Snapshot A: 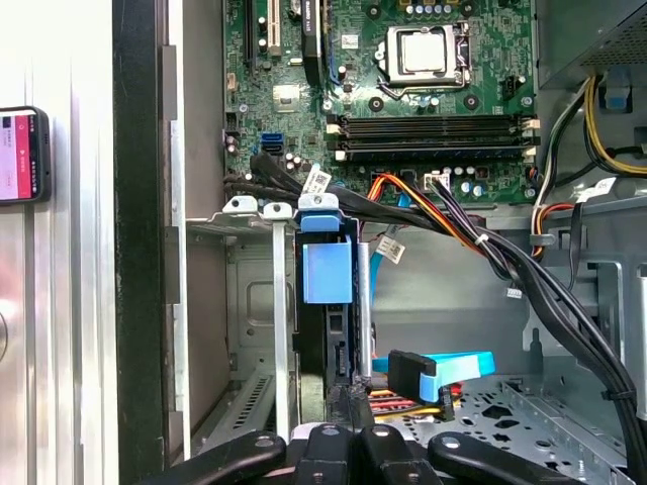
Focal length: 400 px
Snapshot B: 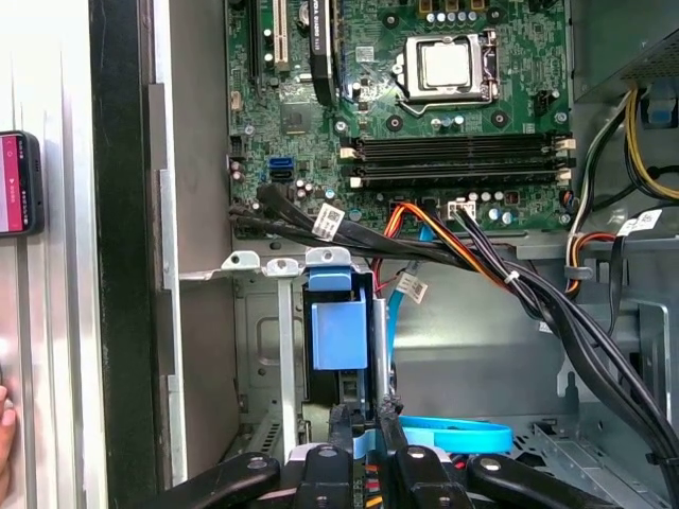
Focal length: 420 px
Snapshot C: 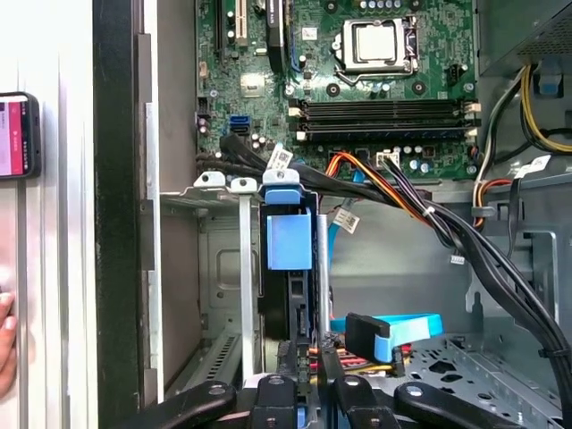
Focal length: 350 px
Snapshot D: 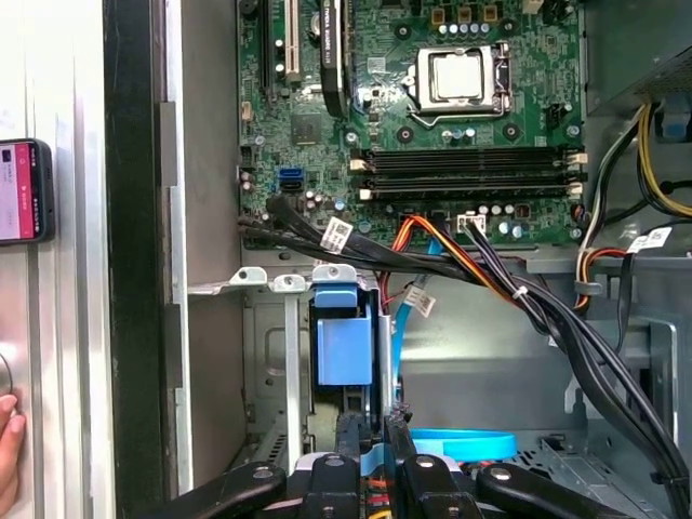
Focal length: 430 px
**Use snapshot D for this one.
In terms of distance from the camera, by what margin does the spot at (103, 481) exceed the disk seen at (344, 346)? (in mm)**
Roughly 169 millimeters.

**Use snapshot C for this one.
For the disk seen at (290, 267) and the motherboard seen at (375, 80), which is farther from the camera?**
Probably the motherboard.

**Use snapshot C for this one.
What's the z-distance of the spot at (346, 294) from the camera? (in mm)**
The depth is 325 millimeters.

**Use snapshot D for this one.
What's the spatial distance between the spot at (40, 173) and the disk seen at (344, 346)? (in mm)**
approx 294 millimeters

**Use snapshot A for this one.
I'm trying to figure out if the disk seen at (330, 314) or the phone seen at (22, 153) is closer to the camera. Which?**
The disk is in front.

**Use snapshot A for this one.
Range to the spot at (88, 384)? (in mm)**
Roughly 336 millimeters from the viewpoint.

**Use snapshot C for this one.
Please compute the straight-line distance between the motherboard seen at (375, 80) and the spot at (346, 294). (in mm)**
Roughly 192 millimeters in a straight line.

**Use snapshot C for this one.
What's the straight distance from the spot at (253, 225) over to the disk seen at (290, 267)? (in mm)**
Close to 28 millimeters.

